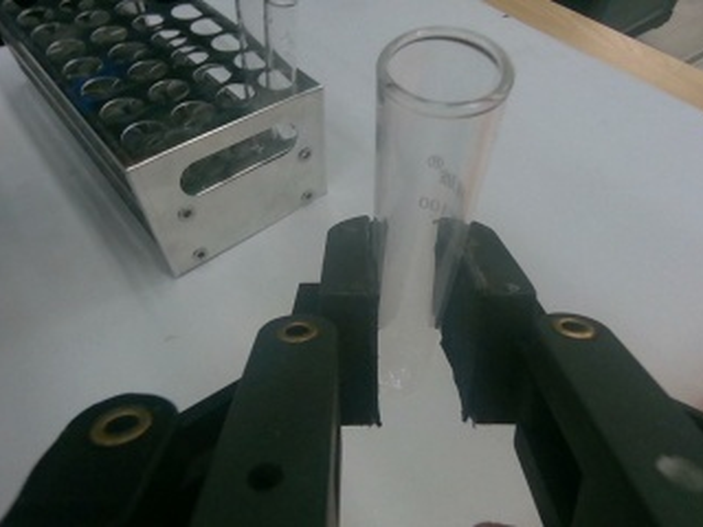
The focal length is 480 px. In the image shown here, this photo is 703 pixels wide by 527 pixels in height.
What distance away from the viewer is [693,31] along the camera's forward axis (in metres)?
1.817

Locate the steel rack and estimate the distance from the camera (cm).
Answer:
(181, 121), 21.8 cm

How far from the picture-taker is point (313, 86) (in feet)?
0.775

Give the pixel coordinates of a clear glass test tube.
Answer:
(436, 165)

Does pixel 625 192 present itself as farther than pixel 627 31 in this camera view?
No

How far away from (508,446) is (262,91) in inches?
7.77

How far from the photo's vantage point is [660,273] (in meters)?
0.252

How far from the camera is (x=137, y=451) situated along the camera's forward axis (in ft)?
0.180

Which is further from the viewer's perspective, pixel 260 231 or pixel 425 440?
pixel 260 231

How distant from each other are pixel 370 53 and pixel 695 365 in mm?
319

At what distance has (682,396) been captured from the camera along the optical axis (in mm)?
210

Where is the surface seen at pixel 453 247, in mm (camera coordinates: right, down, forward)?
(17, -3, 78)

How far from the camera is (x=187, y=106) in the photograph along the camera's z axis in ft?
0.734

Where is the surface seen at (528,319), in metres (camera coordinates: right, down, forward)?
(0.028, 0.009, 0.075)

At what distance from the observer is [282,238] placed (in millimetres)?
272

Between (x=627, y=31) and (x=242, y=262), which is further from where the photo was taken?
(x=627, y=31)

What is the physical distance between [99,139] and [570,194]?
0.259 m

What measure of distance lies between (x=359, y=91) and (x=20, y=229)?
0.782ft

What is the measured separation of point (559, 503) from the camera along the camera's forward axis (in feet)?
0.209
